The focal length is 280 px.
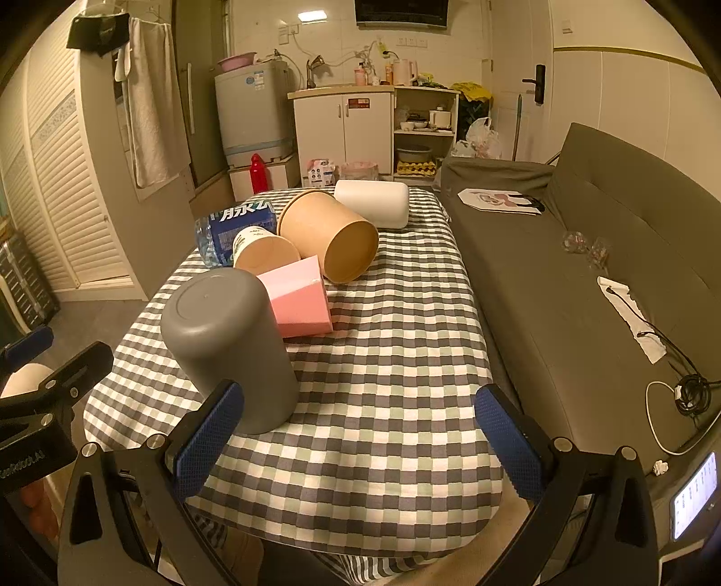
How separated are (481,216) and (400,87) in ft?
4.408

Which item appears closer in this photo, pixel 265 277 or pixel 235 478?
pixel 235 478

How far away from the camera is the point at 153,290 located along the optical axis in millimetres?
1122

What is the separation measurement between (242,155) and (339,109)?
0.784m

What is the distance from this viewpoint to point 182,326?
0.119m

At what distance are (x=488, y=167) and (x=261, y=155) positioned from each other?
1541mm

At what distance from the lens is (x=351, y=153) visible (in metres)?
1.829

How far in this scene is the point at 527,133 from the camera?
1.231m

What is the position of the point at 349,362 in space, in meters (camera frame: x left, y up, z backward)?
(0.009, -0.048, -0.223)

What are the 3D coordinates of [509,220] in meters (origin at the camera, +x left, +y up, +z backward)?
(-0.540, 0.300, -0.876)

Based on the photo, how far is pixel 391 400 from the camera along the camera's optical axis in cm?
19.5

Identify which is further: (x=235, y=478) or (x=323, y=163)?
(x=323, y=163)

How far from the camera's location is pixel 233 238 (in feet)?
1.038

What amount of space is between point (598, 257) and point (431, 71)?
6.529 ft

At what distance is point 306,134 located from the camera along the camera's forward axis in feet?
5.664

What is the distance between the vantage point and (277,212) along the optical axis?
0.471 m

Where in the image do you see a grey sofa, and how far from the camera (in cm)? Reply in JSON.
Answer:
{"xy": [526, 300], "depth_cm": 57.3}
